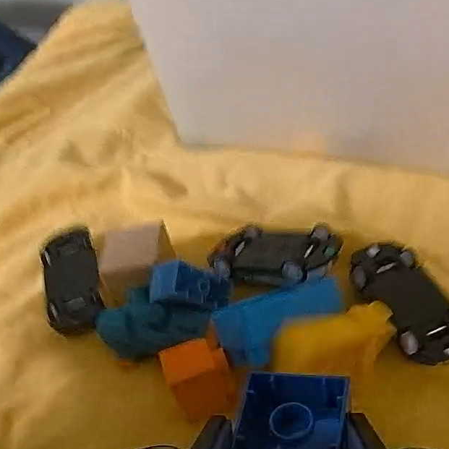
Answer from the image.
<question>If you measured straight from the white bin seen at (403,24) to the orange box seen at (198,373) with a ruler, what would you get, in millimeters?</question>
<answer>From the white bin seen at (403,24) to the orange box seen at (198,373) it is 182 mm.</answer>
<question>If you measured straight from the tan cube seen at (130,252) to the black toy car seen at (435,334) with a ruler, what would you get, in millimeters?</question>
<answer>From the tan cube seen at (130,252) to the black toy car seen at (435,334) it is 143 mm.</answer>
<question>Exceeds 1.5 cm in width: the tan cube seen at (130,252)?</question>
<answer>yes</answer>
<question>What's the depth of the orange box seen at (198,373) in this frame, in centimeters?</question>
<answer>Looking through the camera, the orange box seen at (198,373) is about 19.7 cm away.</answer>
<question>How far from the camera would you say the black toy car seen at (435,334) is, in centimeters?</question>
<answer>The black toy car seen at (435,334) has a depth from the camera of 21.5 cm.</answer>
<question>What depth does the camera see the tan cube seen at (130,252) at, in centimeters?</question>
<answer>Measured from the camera, the tan cube seen at (130,252) is 24.6 cm away.</answer>
